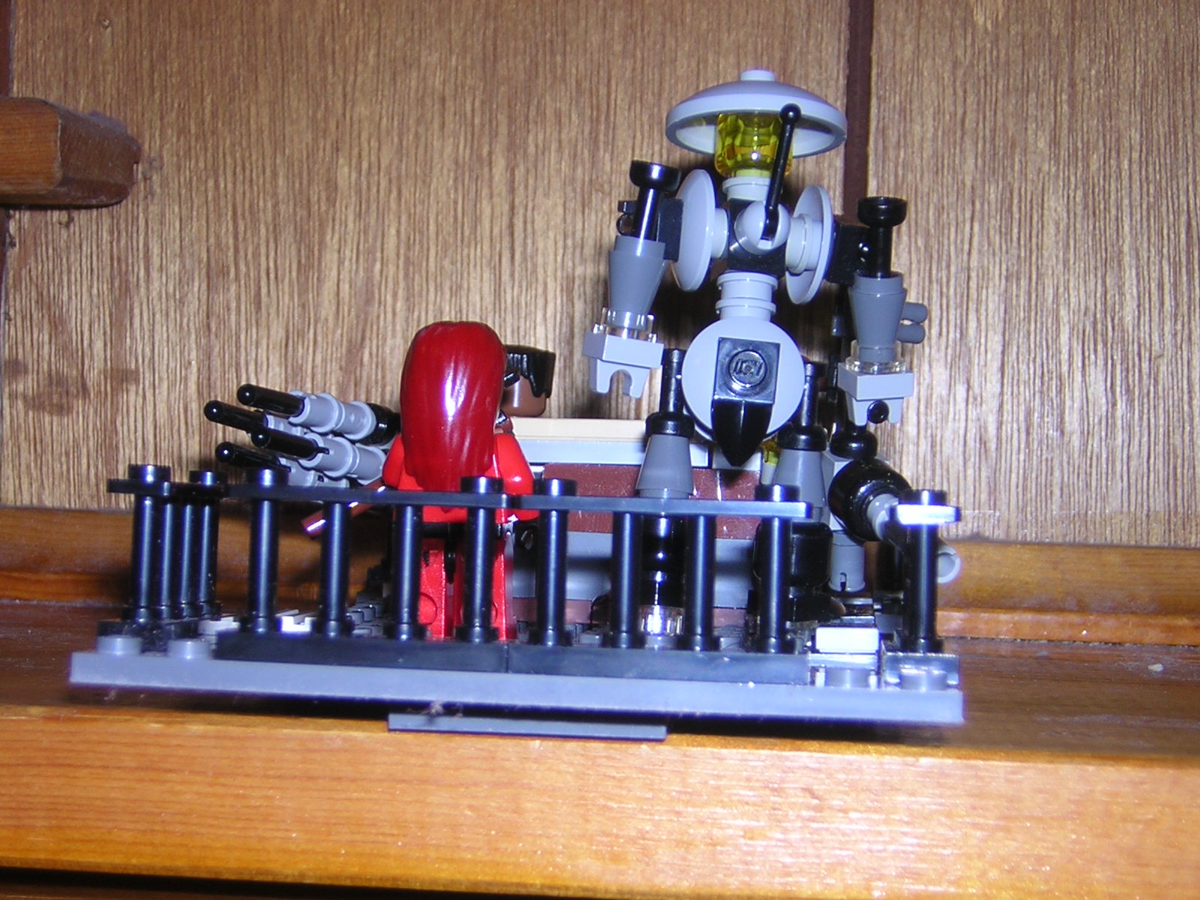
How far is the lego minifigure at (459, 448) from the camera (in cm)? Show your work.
Edge pixels: (429, 324), (499, 639)
True span ~ 4.3 cm
Span in pixels = sqrt((499 - 429)**2 + (639 - 324)**2) = 323 px
Focal length ~ 2290 px
Distance = focal length * true span / span in pixels = 2290 * 4.3 / 323 = 30.5 cm
